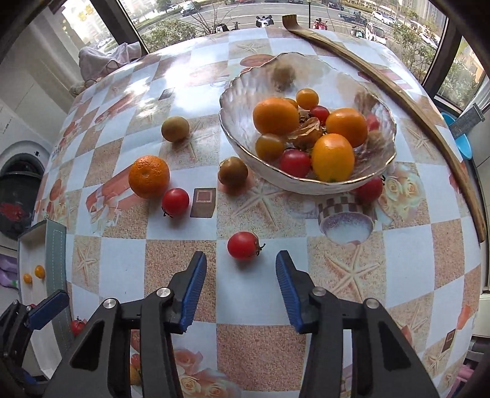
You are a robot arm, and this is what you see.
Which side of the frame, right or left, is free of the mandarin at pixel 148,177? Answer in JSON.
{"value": "right"}
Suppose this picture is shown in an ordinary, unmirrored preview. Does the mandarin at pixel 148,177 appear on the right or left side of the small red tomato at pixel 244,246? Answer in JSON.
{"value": "left"}
